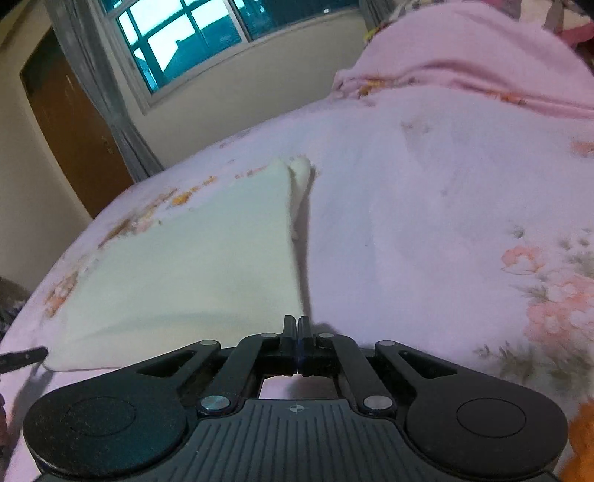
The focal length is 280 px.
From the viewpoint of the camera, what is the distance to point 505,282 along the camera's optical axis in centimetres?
11.5

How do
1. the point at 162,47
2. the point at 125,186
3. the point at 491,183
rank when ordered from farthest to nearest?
the point at 125,186
the point at 162,47
the point at 491,183

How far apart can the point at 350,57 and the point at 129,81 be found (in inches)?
58.93

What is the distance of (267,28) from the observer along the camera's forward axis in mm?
1204

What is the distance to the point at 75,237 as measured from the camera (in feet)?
6.572

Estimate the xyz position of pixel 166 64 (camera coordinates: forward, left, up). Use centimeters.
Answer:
(138.0, 89.8, 129.5)

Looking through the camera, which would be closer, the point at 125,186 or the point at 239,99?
the point at 239,99

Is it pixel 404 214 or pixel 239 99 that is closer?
pixel 404 214

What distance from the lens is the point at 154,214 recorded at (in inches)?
19.28

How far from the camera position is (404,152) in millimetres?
259

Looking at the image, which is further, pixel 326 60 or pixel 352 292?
pixel 326 60

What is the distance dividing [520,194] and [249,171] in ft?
1.239

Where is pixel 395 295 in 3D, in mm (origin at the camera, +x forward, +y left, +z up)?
(140, -51, -21)

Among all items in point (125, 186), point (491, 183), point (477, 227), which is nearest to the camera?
point (477, 227)

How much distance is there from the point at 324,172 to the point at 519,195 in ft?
0.663

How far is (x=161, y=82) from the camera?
146.0cm

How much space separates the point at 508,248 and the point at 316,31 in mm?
1605

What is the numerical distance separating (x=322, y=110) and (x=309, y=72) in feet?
3.148

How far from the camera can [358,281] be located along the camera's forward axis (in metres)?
0.158

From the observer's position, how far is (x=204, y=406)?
5.4 centimetres

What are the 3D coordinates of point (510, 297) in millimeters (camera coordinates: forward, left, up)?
(107, -105, -21)

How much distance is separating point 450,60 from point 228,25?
1.578 metres

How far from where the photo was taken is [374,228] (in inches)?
7.44
